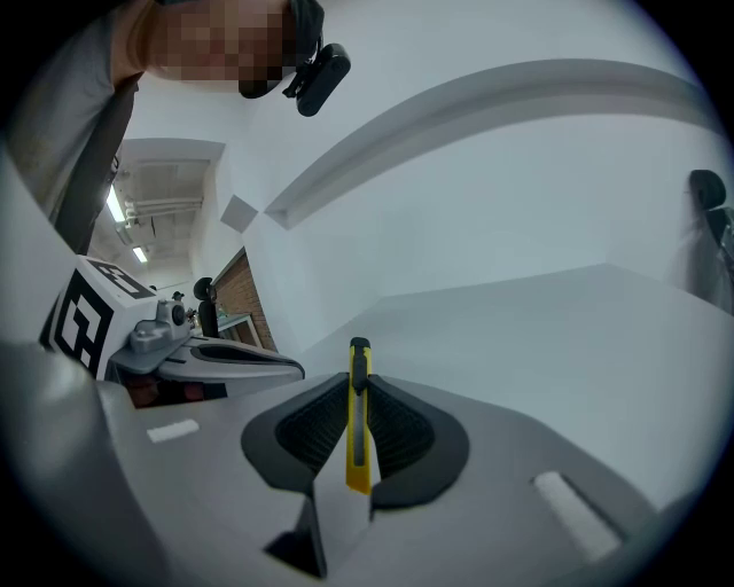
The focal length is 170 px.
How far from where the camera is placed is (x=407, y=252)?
0.79 meters

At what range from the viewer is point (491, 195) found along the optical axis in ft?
1.73

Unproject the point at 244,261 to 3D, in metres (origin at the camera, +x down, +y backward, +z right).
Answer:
(-0.307, -1.861, -1.492)

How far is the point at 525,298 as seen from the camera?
394 millimetres

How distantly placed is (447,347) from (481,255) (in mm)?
469

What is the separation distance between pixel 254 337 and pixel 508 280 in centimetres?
291.0

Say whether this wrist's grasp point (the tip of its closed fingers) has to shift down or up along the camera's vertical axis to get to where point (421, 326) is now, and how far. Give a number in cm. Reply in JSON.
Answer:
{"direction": "down", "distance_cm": 6.0}

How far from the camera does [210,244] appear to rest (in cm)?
224.4

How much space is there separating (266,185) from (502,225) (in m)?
1.38

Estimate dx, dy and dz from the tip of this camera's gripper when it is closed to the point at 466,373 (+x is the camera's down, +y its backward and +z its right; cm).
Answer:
(9.8, -15.3, 18.2)

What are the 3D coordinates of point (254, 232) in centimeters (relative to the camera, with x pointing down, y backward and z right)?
(-42.5, -117.2, -87.0)

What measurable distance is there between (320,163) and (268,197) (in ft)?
1.60

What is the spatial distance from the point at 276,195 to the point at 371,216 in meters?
0.65

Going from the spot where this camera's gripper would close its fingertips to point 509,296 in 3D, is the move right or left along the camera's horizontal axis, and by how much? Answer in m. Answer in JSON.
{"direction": "right", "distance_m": 0.453}

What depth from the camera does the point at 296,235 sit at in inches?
46.17

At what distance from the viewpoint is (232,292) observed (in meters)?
2.46

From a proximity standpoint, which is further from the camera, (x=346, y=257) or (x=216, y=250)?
(x=216, y=250)

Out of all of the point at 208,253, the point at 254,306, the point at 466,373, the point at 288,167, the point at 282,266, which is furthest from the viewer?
the point at 208,253

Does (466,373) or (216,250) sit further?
(216,250)

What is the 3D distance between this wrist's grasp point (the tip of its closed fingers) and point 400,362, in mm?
282

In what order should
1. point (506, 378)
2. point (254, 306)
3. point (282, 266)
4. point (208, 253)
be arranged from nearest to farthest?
1. point (506, 378)
2. point (282, 266)
3. point (254, 306)
4. point (208, 253)

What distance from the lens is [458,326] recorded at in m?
0.41

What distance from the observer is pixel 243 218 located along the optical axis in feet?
3.76

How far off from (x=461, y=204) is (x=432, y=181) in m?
0.16

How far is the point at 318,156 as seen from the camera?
2.367ft

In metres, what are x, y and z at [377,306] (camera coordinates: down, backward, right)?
(0.089, -0.773, 0.053)

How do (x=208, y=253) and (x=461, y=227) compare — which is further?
(x=208, y=253)
